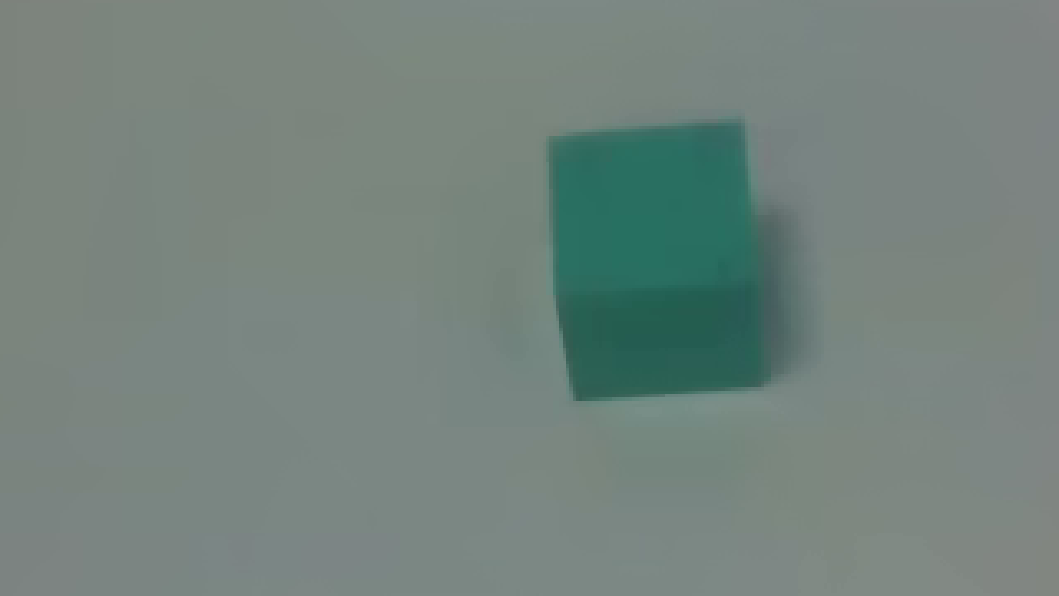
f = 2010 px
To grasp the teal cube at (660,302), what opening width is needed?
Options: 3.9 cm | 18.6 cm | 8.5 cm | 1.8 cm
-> 3.9 cm
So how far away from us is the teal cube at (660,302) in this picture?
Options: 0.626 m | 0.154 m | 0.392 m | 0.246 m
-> 0.392 m
